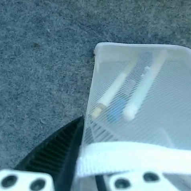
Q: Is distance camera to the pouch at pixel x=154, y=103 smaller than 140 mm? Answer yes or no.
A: No.
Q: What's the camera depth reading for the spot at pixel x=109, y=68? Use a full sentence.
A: The camera is separated from the spot at pixel x=109, y=68 by 247 mm.
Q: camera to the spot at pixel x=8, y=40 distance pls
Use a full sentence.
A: The spot at pixel x=8, y=40 sits 262 mm from the camera.
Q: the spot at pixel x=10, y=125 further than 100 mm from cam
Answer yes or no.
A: Yes.
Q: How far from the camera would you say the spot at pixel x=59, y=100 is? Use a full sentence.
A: From the look of it, the spot at pixel x=59, y=100 is 261 mm from the camera.
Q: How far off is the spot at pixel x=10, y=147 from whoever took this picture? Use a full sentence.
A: The spot at pixel x=10, y=147 lies at roughly 261 mm from the camera.
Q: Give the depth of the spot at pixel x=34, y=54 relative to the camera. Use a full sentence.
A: Measured from the camera, the spot at pixel x=34, y=54 is 261 mm away.
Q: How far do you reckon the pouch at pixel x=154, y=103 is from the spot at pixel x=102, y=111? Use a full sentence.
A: From the pouch at pixel x=154, y=103 to the spot at pixel x=102, y=111 it is 69 mm.
